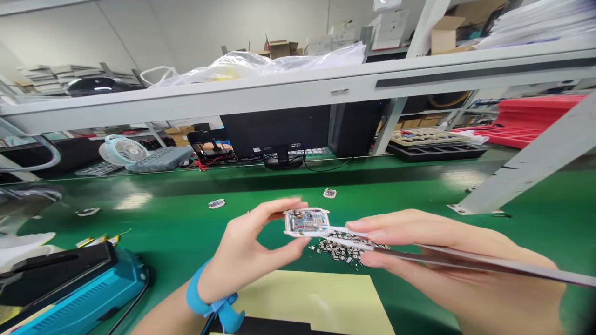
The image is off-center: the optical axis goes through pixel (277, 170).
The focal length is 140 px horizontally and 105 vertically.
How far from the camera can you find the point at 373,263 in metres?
0.09

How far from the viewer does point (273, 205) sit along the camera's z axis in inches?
5.43

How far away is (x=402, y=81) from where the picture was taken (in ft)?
0.65

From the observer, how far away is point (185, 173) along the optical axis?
0.84 metres

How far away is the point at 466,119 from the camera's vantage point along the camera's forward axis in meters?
2.28

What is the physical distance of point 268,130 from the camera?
635mm

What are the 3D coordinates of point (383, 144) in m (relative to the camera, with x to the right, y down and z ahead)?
(0.492, -0.162, 0.669)

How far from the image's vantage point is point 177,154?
0.90 meters

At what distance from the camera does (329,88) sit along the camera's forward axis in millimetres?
204

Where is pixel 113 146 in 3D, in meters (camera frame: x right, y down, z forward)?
(-0.857, -0.167, 0.753)

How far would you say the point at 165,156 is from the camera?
2.873ft

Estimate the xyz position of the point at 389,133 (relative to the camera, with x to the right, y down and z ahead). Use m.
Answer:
(0.488, -0.213, 0.624)
